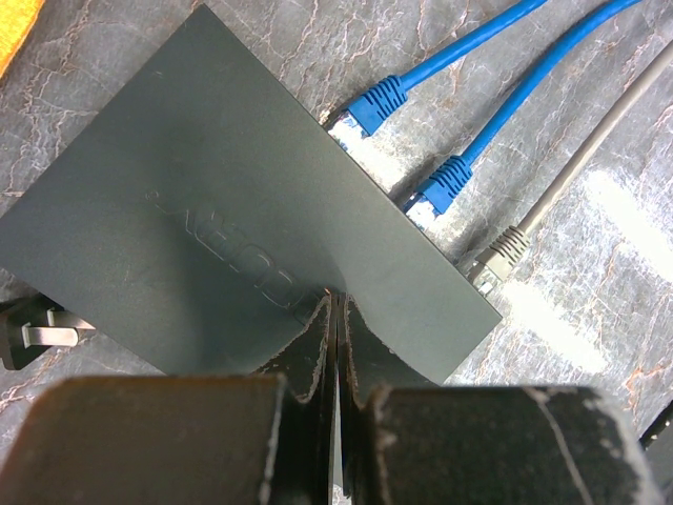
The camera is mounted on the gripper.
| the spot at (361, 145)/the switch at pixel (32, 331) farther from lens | the spot at (361, 145) |
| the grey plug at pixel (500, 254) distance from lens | 6.9 inches |
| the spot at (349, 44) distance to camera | 6.2 inches |
